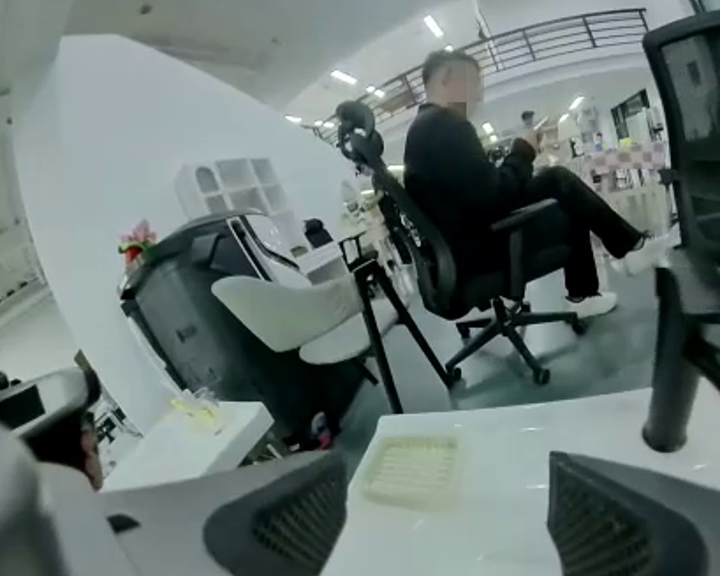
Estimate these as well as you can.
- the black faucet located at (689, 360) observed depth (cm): 8.4
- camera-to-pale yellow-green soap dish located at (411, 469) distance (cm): 26.4
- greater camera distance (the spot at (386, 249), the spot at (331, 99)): spot at (331, 99)
